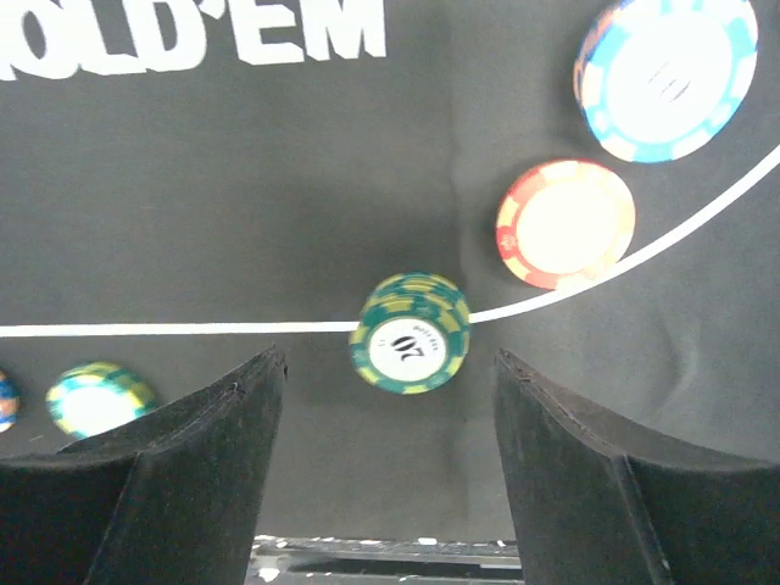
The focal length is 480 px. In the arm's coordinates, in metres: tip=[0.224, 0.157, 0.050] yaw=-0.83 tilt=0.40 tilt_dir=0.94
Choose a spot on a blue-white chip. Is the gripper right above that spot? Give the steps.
Blue-white chip: pixel (664, 70)
Where the gripper would land: (390, 330)
Gap right in the image ≈ 0.069 m
Gap up in the image ≈ 0.082 m
Image right, in the arm's axes = (cos(yaw), sin(yaw)) = (cos(-0.83), sin(-0.83)) = (0.675, -0.738)
Image up, in the arm's axes = (-sin(yaw), cos(yaw)) = (0.738, 0.675)
Move = gap right · image right + gap up · image up = 0.069 · (0.675, -0.738) + 0.082 · (0.738, 0.675) = (0.107, 0.004) m
Target = tip + move = (0.224, 0.157) + (0.107, 0.004) = (0.331, 0.161) m
Length of the move = √(0.107² + 0.004²) = 0.107 m
Lined up (within 0.02 m)? 0.107 ≥ 0.02, so no
